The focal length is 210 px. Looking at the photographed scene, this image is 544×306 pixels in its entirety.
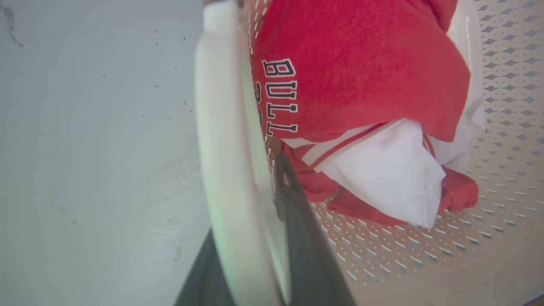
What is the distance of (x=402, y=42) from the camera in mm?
121

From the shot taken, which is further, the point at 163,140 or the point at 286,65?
the point at 163,140

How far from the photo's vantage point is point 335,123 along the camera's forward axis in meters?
0.143

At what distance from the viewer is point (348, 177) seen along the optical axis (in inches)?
6.43

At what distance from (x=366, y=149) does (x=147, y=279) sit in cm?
29.8

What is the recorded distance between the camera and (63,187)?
0.223 meters

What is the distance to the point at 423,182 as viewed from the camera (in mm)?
144

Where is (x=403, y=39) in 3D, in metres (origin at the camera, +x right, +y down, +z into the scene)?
(0.078, -0.063, 0.120)

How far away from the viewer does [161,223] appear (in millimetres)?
243

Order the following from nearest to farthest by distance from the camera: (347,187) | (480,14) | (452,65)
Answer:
1. (452,65)
2. (347,187)
3. (480,14)

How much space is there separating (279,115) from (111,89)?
0.181 meters

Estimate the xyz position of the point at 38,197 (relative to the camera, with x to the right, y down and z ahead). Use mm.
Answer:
(-265, 58, 223)

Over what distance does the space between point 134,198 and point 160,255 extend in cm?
7.8

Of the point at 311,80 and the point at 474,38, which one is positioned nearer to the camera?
the point at 311,80

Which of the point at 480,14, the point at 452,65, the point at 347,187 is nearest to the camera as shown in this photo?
the point at 452,65

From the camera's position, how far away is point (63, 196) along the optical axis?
0.739ft

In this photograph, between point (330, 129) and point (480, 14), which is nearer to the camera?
point (330, 129)

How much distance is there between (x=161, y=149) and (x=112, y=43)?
0.376 feet

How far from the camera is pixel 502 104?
22.0 cm

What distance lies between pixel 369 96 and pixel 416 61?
0.107 feet

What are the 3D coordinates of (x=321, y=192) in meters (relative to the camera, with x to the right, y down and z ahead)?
(0.047, 0.043, 0.193)

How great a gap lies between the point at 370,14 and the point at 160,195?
25.6 cm

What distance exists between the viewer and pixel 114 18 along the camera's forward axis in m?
0.194
